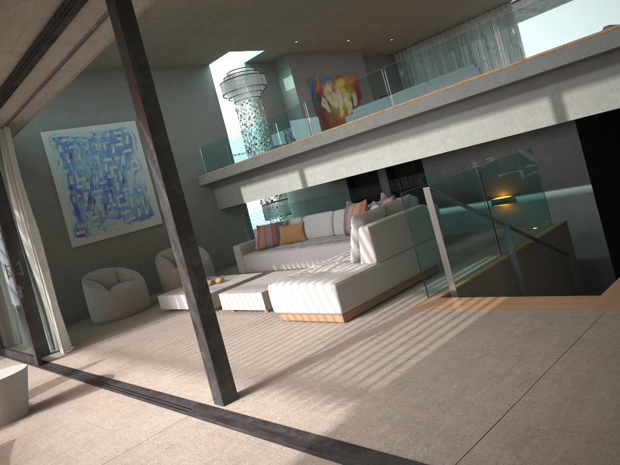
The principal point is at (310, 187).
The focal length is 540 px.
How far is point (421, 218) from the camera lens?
494cm

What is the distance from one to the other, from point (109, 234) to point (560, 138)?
758 cm

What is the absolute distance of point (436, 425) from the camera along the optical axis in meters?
2.58

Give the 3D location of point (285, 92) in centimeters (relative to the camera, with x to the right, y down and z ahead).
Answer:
(-59, -228, 1279)

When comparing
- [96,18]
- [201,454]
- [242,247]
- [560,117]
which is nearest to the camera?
[201,454]

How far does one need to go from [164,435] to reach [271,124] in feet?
21.3

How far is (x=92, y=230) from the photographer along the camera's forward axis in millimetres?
9425

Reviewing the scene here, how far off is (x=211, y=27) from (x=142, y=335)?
17.5 feet

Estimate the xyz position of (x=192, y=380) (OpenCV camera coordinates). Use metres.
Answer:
(-0.93, 1.54, 4.26)

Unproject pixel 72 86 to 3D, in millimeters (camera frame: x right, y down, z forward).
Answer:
(-4282, -1814, 9640)

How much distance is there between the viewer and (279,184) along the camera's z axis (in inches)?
378

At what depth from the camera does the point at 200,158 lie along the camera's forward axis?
11.1 m

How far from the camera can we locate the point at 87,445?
354 centimetres

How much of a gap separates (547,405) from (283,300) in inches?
120

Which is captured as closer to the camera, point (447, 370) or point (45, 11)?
point (447, 370)

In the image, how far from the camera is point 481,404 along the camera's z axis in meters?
2.66

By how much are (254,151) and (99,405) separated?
237 inches

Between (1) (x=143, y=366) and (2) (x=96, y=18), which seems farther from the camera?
(1) (x=143, y=366)

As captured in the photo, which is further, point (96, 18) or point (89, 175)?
point (89, 175)

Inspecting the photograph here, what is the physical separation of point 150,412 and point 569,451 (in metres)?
2.84

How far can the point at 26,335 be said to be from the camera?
656cm

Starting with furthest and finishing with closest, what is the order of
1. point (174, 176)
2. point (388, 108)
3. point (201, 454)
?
1. point (388, 108)
2. point (174, 176)
3. point (201, 454)

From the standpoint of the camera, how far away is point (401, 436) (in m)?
2.56
